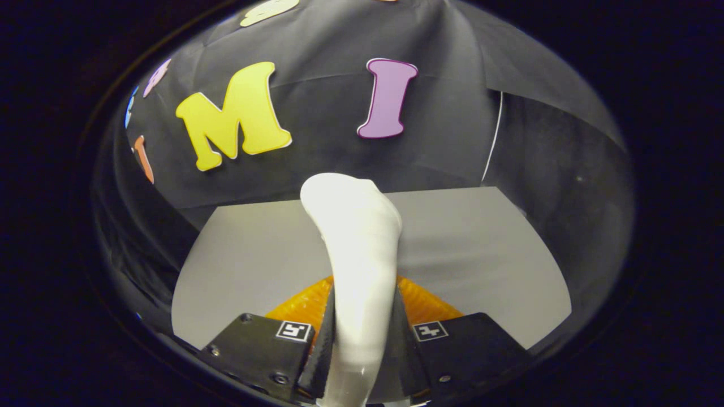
<question>Give the depth of the grey table at (481, 248) relative to the camera.
A. 210 millimetres
B. 132 millimetres</question>
<answer>A.</answer>
<question>Give the depth of the surface at (351, 146) relative to the camera.
A. 795 millimetres
B. 490 millimetres</question>
<answer>B.</answer>
<question>Give the depth of the surface at (362, 166) relative to the camera.
A. 1110 millimetres
B. 548 millimetres</question>
<answer>B.</answer>
